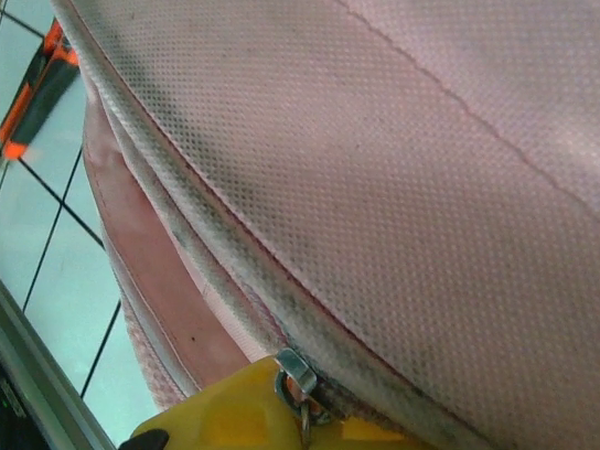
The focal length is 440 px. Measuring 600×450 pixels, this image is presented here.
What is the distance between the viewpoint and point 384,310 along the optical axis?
0.077m

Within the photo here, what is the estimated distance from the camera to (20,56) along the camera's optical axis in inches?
14.70

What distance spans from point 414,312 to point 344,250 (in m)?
0.017

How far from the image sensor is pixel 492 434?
6.9cm

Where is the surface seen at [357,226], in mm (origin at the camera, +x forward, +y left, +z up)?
(83, -11, 0)

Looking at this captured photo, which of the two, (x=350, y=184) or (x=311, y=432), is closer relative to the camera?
(x=311, y=432)

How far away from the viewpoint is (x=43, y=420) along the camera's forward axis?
0.315 meters

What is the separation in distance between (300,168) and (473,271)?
0.038 m

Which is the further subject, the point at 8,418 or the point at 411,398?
the point at 8,418

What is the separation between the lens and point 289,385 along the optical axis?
77mm

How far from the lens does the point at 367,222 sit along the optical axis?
83 mm

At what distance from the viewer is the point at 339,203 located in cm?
8.5

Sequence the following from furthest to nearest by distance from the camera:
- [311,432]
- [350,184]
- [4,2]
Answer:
[4,2] > [350,184] > [311,432]

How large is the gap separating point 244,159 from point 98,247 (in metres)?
0.239

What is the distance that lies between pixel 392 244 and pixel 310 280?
0.017 meters

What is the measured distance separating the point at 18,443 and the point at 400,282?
37.1 centimetres

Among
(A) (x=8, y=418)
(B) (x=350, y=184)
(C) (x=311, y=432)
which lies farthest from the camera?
(A) (x=8, y=418)

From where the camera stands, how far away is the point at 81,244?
0.304 m

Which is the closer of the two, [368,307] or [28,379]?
[368,307]

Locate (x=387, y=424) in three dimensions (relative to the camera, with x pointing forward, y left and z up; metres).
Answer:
(0.067, -0.014, -0.031)

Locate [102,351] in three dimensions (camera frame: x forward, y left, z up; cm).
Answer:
(28.3, 13.0, -8.3)

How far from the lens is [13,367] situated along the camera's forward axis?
1.123 feet
